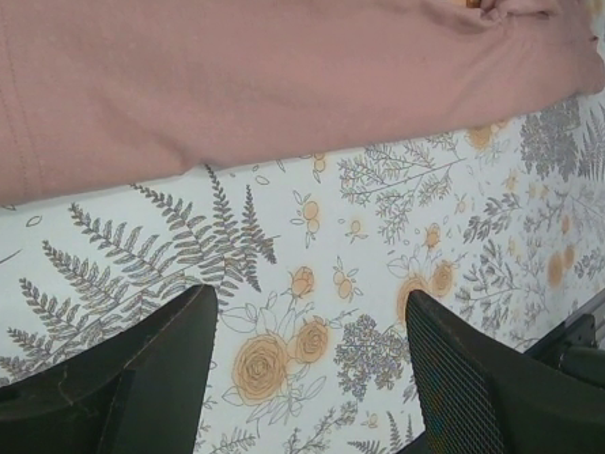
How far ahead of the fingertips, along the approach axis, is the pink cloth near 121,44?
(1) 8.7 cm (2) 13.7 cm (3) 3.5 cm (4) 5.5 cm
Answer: 2
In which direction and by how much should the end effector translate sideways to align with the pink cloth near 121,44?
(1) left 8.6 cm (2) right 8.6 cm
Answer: 1
